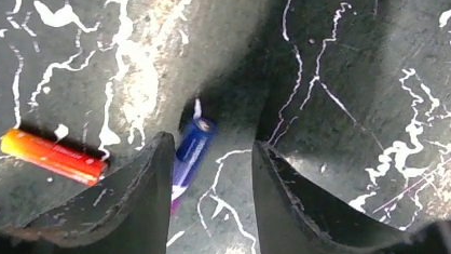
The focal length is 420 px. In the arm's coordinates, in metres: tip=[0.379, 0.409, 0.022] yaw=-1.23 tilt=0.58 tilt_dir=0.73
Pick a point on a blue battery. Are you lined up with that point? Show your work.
Blue battery: pixel (199, 135)
Where the gripper would land: (214, 143)
Error right in the image ~ -0.005 m
Error up in the image ~ 0.003 m
Image right, in the arm's axes = (cos(yaw), sin(yaw)) = (cos(-1.23), sin(-1.23)) = (0.334, -0.942)
Image up, in the arm's axes = (-sin(yaw), cos(yaw)) = (0.942, 0.334)
Move = error right * image right + error up * image up = -0.005 * (0.334, -0.942) + 0.003 * (0.942, 0.334) = (0.001, 0.006) m
Goal = tip + move = (0.379, 0.409) + (0.001, 0.006) = (0.380, 0.415) m
Length of the move = sqrt(0.001**2 + 0.006**2) = 0.006 m
Lined up (within 0.02 m)? 0.006 < 0.02, so yes
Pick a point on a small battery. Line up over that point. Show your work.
Small battery: pixel (52, 157)
Where the gripper would land: (214, 143)
Error right in the image ~ -0.065 m
Error up in the image ~ -0.010 m
Image right, in the arm's axes = (cos(yaw), sin(yaw)) = (cos(-1.23), sin(-1.23)) = (0.334, -0.942)
Image up, in the arm's axes = (-sin(yaw), cos(yaw)) = (0.942, 0.334)
Move = error right * image right + error up * image up = -0.065 * (0.334, -0.942) + (-0.010) * (0.942, 0.334) = (-0.031, 0.058) m
Goal = tip + move = (0.379, 0.409) + (-0.031, 0.058) = (0.348, 0.467) m
Length of the move = sqrt((-0.031)**2 + 0.058**2) = 0.066 m
Lined up to begin with (within 0.02 m)? 0.066 >= 0.02, so no
